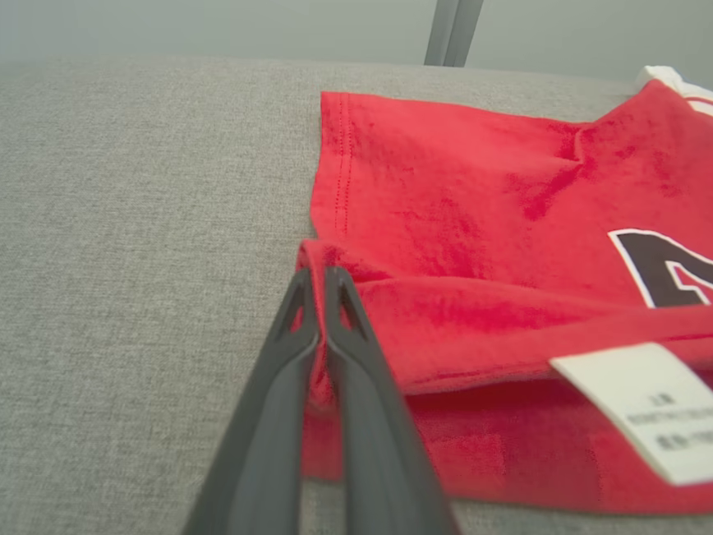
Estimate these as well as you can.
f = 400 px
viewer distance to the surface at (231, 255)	0.165 metres
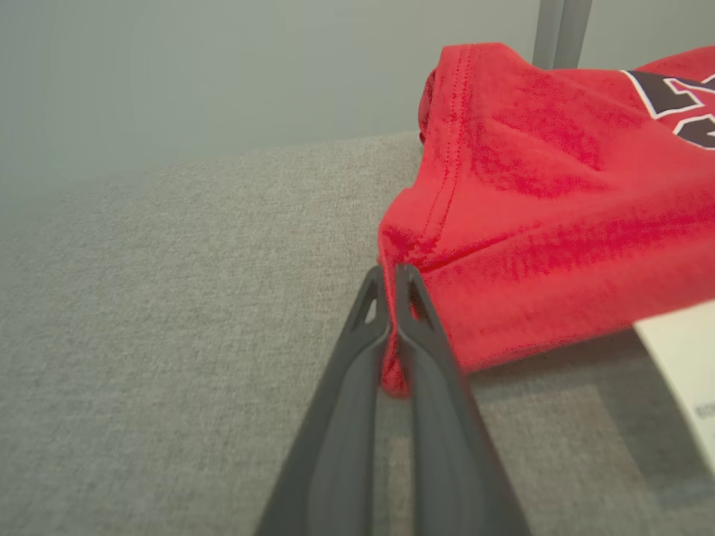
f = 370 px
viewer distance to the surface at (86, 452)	0.112 metres
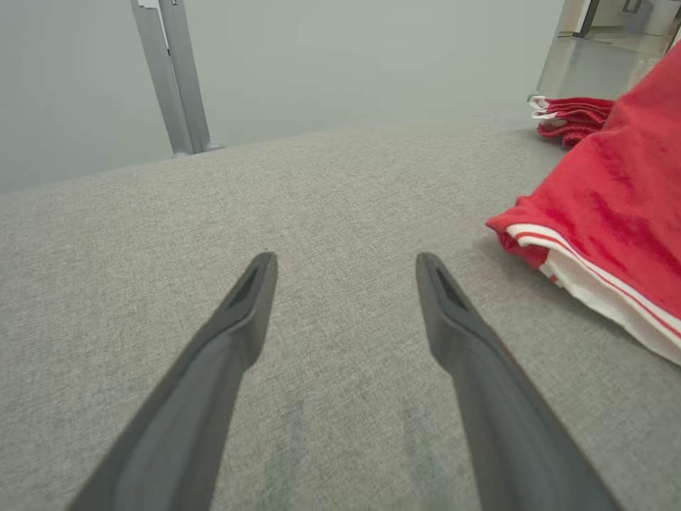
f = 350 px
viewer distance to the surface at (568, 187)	0.209 metres
